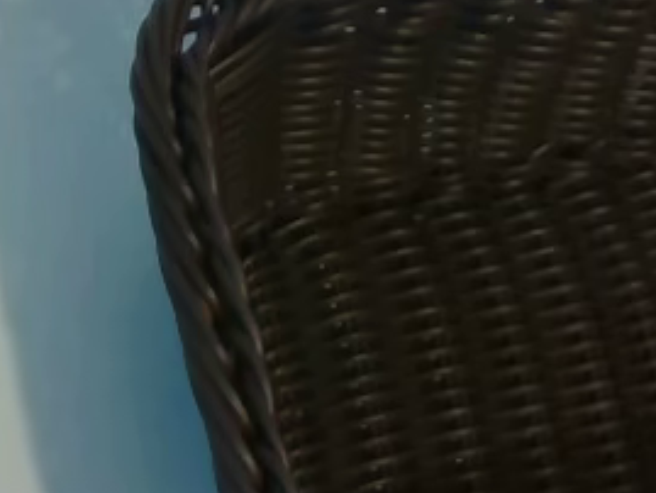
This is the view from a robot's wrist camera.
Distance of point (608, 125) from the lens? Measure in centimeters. About 37.5 cm from the camera.
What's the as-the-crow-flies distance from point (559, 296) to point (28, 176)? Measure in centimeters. My estimate is 15.5 cm.
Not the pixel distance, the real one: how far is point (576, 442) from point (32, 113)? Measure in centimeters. Close to 17.8 cm.
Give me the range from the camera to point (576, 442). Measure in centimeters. Looks like 35.8 cm.
